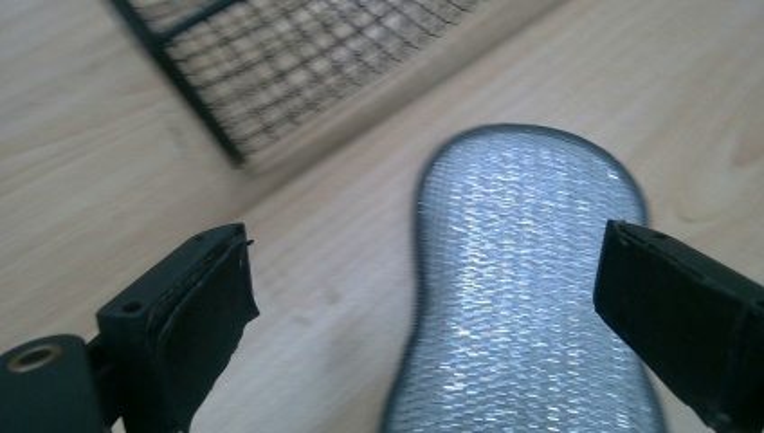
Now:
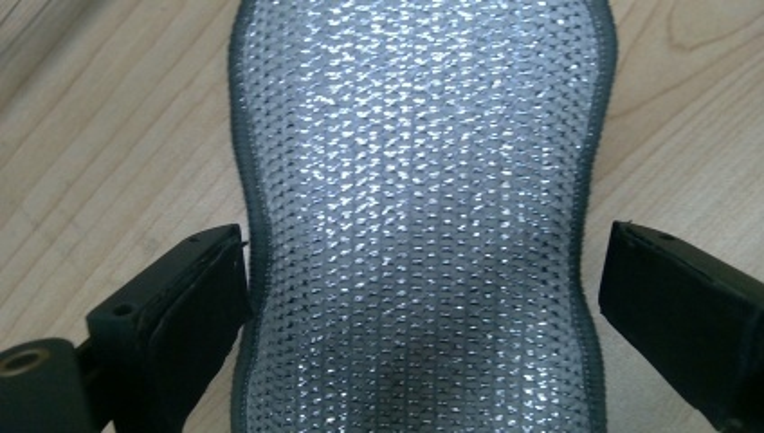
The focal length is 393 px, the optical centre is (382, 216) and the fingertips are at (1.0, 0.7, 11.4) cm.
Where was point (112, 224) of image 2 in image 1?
[312, 280]
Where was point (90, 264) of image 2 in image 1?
[290, 304]
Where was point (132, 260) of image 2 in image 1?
[320, 306]
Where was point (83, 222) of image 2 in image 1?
[292, 276]
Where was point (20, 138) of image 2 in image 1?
[264, 218]
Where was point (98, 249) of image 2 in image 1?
[298, 295]
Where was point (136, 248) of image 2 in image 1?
[324, 298]
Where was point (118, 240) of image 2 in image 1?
[313, 291]
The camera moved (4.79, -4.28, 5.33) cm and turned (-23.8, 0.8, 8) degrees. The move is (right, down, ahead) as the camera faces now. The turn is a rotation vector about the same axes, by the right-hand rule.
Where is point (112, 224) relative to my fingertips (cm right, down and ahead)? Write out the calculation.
Same point in image 1: (312, 280)
Lens distortion: small
Corrected for the turn = (312, 280) rotated by (23.8, -0.8, -8) degrees = (303, 124)
Shift in x = 303 − 112 = 191 px
Pixels from centre = 303 − 382 = -79 px
Depth = (focal length × move right − pixels from centre × move ahead) / shift = (393 × 4.79 − (-79) × 5.33) / 191 = (1882.47 − (-421.07)) / 191 = 2303.54 / 191 = 12.1 cm
Right of the camera = (x − centre x) × depth / focal length = (112 − 382) × 12.1 / 393 = -8.3 cm
Down from the camera = (y − centre y) × depth / focal length = (224 − 216) × 12.1 / 393 = 0.2 cm
From the fingertips = (right, down, depth) − fingertips = (-8.3, 0.2, 12.1) − (1.0, 0.7, 11.4) = (-9.3, -0.5, 0.7) cm
Would the fingertips close on that exact spot? no
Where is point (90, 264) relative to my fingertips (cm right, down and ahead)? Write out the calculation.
Same point in image 1: (290, 304)
Lens distortion: small
Corrected for the turn = (290, 304) rotated by (23.8, -0.8, -8) degrees = (287, 151)
Shift in x = 287 − 90 = 197 px
Pixels from centre = 287 − 382 = -95 px
Depth = (focal length × move right − pixels from centre × move ahead) / shift = (393 × 4.79 − (-95) × 5.33) / 197 = (1882.47 − (-506.35)) / 197 = 2388.82 / 197 = 12.1 cm
Right of the camera = (x − centre x) × depth / focal length = (90 − 382) × 12.1 / 393 = -9.0 cm
Down from the camera = (y − centre y) × depth / focal length = (264 − 216) × 12.1 / 393 = 1.5 cm
From the fingertips = (right, down, depth) − fingertips = (-9.0, 1.5, 12.1) − (1.0, 0.7, 11.4) = (-10.0, 0.8, 0.7) cm
Would the fingertips close on that exact spot? no
